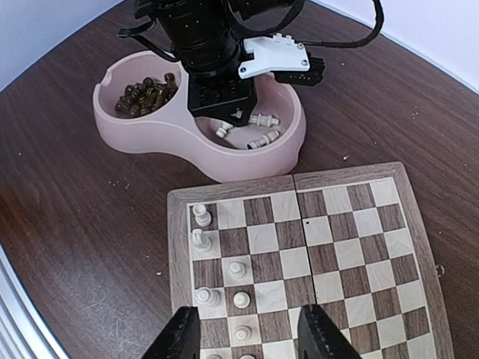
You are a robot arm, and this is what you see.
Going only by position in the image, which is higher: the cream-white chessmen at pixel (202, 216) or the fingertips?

The cream-white chessmen at pixel (202, 216).

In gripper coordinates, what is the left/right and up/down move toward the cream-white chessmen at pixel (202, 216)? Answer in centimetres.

4.7 centimetres left, then 10.0 centimetres down.

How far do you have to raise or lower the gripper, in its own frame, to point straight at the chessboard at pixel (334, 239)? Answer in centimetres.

11.7 centimetres down.

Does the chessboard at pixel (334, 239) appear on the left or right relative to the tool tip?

Right.

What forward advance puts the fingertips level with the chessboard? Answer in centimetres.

18.4 centimetres.

